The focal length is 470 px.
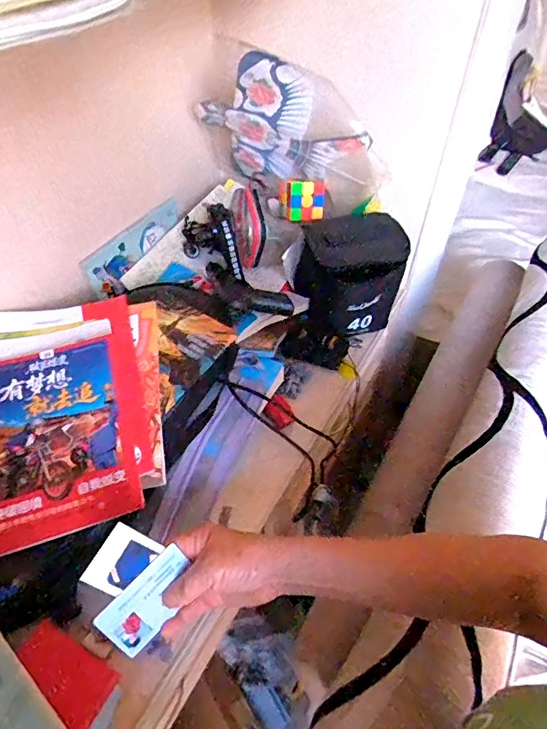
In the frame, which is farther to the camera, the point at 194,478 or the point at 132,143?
the point at 132,143

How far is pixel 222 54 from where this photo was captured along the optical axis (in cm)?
75.4

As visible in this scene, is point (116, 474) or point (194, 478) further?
point (194, 478)

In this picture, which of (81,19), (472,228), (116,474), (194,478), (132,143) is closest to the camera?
(81,19)

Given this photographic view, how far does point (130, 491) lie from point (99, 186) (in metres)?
0.440

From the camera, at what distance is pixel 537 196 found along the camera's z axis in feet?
6.188

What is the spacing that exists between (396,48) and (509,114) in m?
1.651

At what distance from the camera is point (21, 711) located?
13.07 inches

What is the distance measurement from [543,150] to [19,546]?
2.472m

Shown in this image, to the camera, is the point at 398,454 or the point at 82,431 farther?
the point at 398,454

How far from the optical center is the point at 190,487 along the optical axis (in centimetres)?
55.0

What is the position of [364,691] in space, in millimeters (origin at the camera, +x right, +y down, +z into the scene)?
(86, 310, 445)

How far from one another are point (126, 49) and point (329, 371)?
0.535 meters

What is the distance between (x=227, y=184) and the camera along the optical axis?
2.758ft

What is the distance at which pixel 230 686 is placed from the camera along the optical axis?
1.030 meters

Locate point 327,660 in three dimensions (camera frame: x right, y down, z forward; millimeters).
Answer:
(61, 336, 532)

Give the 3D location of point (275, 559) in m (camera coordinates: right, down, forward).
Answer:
(0.002, 0.166, 0.401)

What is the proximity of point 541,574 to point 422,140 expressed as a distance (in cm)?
61.1

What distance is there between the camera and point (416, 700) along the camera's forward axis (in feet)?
1.448

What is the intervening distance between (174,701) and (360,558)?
12.89 inches

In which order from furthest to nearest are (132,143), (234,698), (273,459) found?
(234,698), (132,143), (273,459)

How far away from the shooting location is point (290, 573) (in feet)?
1.319

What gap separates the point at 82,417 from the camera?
0.534 m
